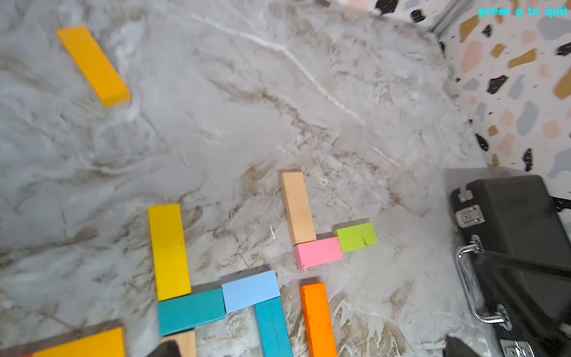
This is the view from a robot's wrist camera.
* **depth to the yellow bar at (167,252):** 27.9 cm.
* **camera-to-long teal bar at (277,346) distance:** 27.3 cm.
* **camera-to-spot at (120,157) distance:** 31.8 cm.
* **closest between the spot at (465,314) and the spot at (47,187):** The spot at (47,187).
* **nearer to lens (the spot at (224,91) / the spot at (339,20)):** The spot at (224,91).
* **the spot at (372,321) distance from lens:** 32.8 cm.
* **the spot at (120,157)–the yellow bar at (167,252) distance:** 11.7 cm.
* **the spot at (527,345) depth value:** 32.9 cm.
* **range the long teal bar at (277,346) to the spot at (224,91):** 31.4 cm.
